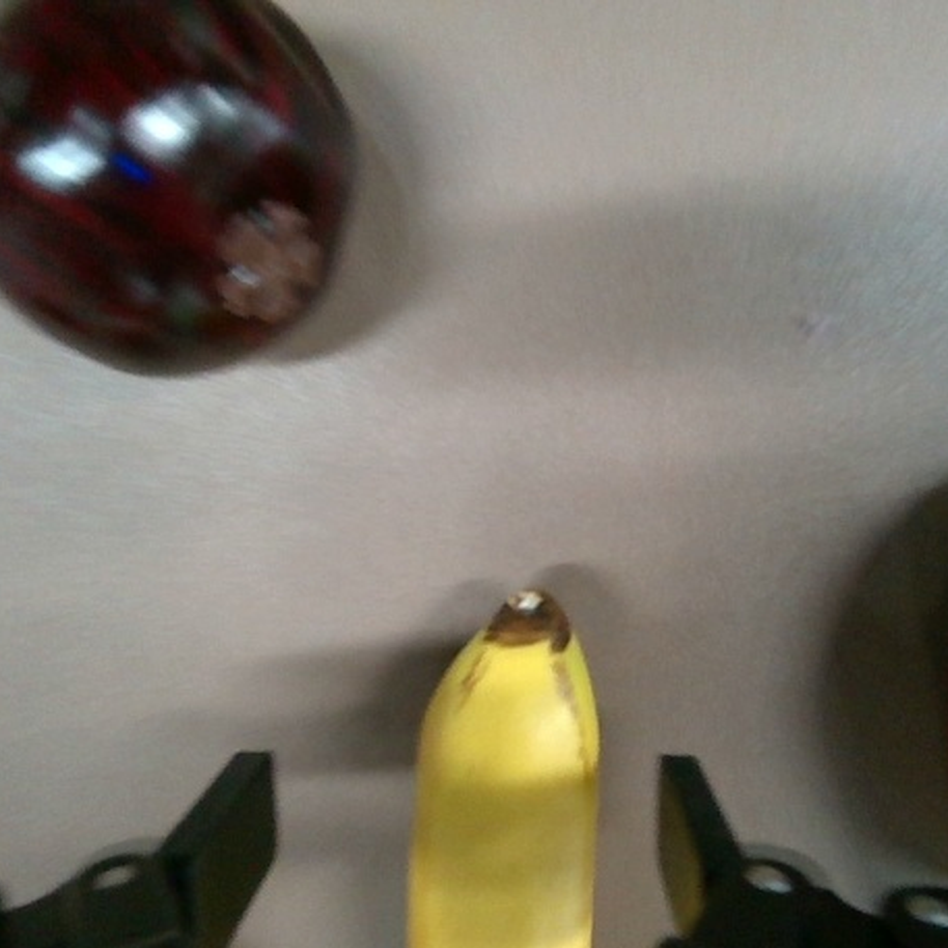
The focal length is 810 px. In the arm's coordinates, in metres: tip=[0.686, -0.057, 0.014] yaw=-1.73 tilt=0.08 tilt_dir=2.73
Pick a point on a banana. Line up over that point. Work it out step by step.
Banana: pixel (500, 882)
Where the gripper would land: (464, 810)
Offset right in the picture ≈ 0.009 m
Offset up in the picture ≈ -0.003 m
Picture right, in the arm's axes = (cos(yaw), sin(yaw)) = (cos(-1.73), sin(-1.73)) = (-0.159, -0.987)
Picture up, in the arm's axes = (-sin(yaw), cos(yaw)) = (0.987, -0.159)
Move = offset right × picture right + offset up × picture up = 0.009 × (-0.159, -0.987) + (-0.003) × (0.987, -0.159) = (-0.004, -0.008) m
New position = tip + move = (0.686, -0.057) + (-0.004, -0.008) = (0.682, -0.065) m
Distance to move = √((-0.004)² + (-0.008)²) = 0.009 m
Lined up before the move (within 0.02 m)? 0.009 < 0.02, so yes
